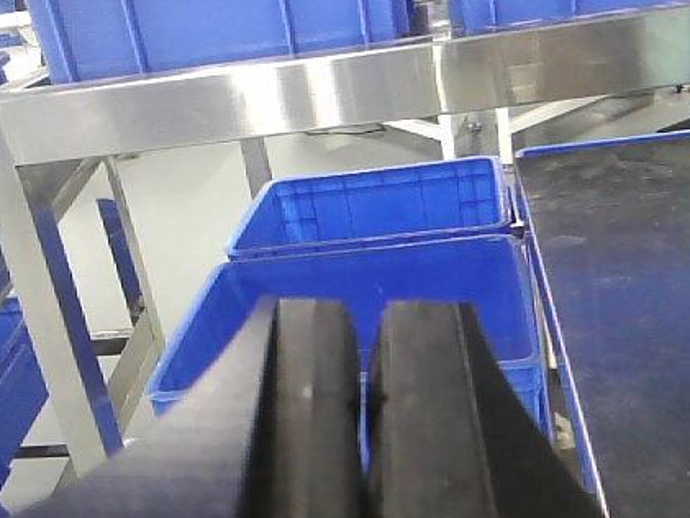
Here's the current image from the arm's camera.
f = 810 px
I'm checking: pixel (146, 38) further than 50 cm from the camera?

yep

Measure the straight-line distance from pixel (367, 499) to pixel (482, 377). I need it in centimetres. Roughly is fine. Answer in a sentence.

The distance separating pixel (367, 499) and pixel (482, 377) is roughly 2 cm.

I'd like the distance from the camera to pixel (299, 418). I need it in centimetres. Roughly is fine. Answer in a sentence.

From where the picture was taken, pixel (299, 418) is about 10 cm away.

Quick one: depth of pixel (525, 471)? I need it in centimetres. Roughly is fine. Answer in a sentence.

Measured from the camera, pixel (525, 471) is 8 cm away.

